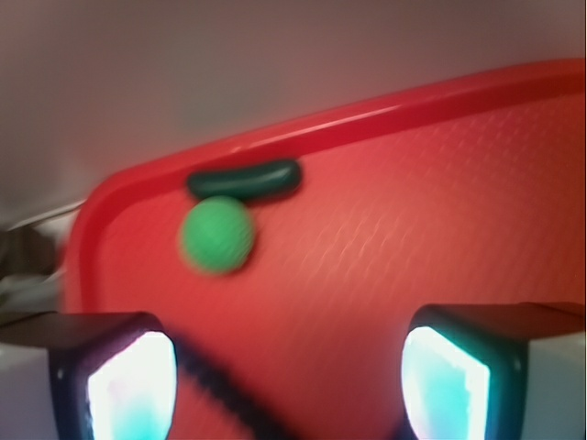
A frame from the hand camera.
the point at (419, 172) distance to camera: 18cm
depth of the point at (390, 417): 16cm
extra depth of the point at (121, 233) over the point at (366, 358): 4cm
